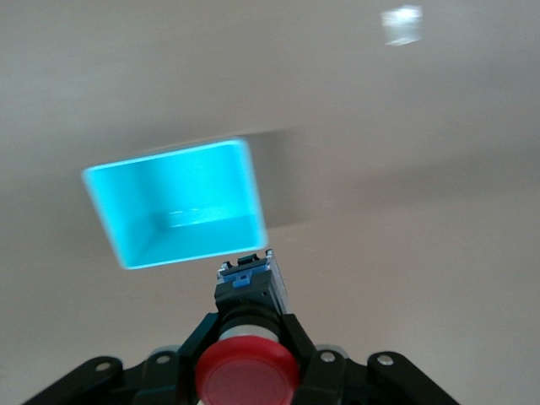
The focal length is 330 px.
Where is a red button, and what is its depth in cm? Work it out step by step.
Location: (242, 370)
Endpoints: (196, 370), (298, 370)
Apparent size = 298 - 196 = 102 px
Real size ~ 3.5 cm
Distance from the camera = focal length * real size / apparent size = 330 * 3.5 / 102 = 11.3 cm
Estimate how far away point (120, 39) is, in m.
0.309
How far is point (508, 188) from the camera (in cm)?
36.9
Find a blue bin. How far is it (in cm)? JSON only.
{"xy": [186, 204], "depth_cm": 37.6}
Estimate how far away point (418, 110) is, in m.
0.337
